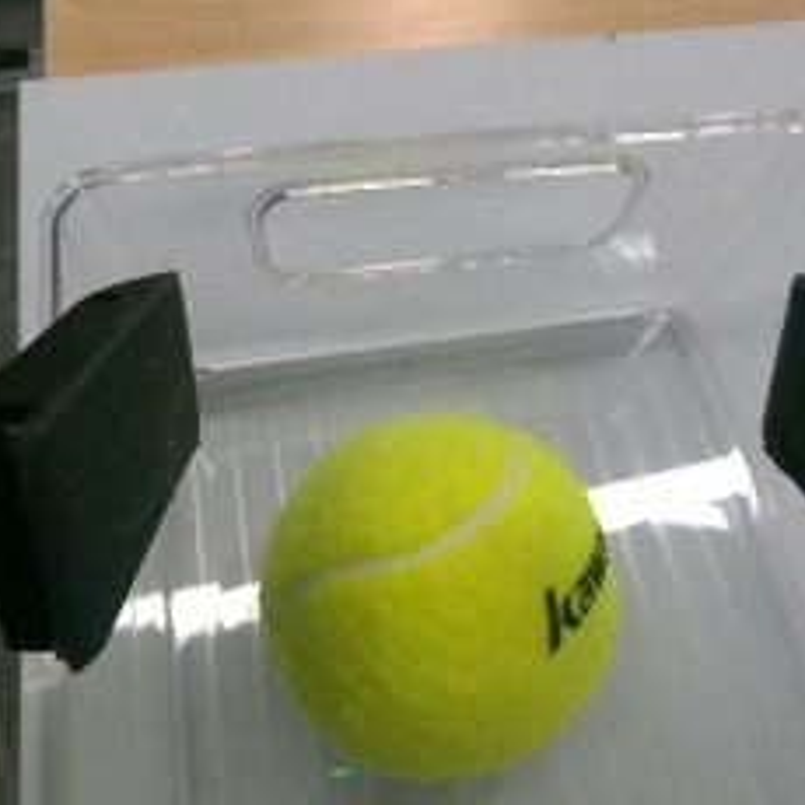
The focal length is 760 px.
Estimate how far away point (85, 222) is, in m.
0.14
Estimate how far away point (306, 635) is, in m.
0.12
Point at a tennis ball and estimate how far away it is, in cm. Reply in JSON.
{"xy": [442, 600], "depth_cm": 11.8}
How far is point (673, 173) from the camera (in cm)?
17.3
